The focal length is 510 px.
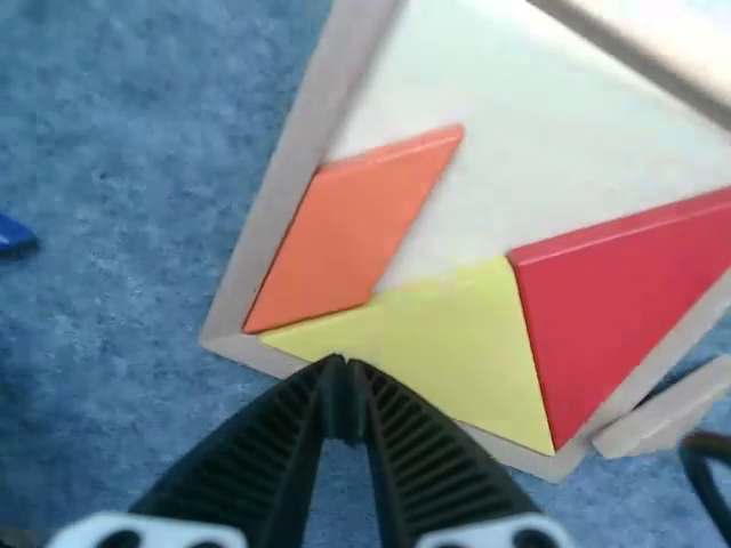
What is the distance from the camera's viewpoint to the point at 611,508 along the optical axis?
181 mm

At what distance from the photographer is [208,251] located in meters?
0.134

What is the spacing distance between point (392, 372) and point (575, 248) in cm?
5.9

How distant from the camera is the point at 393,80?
0.111 metres

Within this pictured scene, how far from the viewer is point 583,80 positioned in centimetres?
11.2

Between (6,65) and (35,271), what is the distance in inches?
2.06

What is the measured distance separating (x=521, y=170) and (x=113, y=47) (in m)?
0.094

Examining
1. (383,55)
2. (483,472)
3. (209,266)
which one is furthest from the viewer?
(209,266)

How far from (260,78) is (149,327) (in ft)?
0.252

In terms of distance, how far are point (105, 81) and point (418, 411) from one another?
9.9cm

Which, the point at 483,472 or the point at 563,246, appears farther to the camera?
the point at 563,246

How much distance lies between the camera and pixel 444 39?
10.8 cm

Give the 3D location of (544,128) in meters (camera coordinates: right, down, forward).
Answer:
(0.037, -0.033, 0.117)

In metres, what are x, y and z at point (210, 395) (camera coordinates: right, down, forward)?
(-0.051, 0.037, 0.158)

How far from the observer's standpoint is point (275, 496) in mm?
82

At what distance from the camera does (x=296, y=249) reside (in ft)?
0.409

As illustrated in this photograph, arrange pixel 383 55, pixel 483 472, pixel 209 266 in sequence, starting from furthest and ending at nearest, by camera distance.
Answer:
pixel 209 266 > pixel 383 55 > pixel 483 472

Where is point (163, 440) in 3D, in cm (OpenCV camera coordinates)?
(-6.9, 5.3, 16.6)

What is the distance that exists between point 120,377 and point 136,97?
8.3 cm

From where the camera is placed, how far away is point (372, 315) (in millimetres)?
135

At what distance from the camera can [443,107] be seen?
0.375ft

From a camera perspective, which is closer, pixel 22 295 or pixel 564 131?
pixel 564 131
